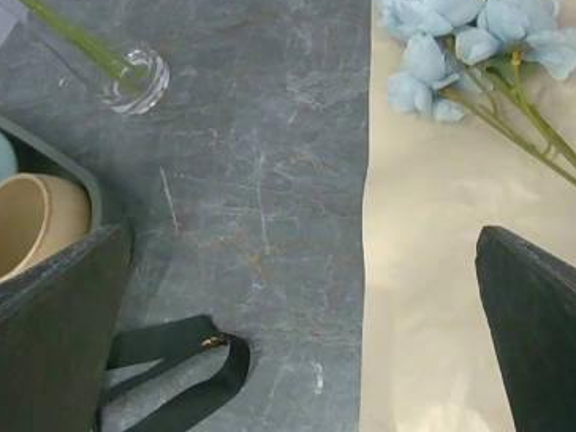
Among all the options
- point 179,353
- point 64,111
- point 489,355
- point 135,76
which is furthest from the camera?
point 64,111

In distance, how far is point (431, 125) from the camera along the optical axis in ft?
1.397

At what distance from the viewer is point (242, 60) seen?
539mm

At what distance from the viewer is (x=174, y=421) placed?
440mm

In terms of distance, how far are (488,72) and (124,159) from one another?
0.331 meters

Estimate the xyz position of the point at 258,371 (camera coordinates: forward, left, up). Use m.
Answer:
(0.428, 0.019, -0.103)

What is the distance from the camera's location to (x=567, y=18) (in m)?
0.405

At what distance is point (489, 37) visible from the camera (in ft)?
1.210

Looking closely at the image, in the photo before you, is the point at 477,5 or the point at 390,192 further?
the point at 390,192

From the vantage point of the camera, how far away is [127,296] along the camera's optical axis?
1.658 feet

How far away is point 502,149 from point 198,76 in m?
0.287

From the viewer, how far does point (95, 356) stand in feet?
0.434

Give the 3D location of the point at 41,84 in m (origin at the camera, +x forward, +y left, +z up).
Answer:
(0.671, 0.268, 0.144)

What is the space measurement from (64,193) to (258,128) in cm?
15.7

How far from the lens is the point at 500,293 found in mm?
133

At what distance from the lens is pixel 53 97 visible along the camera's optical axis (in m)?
0.653

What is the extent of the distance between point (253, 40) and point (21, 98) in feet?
0.976

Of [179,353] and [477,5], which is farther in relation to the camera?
[179,353]

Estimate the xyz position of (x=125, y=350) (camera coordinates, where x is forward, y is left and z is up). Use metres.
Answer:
(0.481, 0.122, -0.100)

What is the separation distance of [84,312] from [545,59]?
13.33 inches

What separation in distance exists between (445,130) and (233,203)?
17.3 centimetres

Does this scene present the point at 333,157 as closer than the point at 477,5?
No

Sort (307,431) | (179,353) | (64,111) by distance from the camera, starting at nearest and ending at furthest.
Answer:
(307,431) < (179,353) < (64,111)
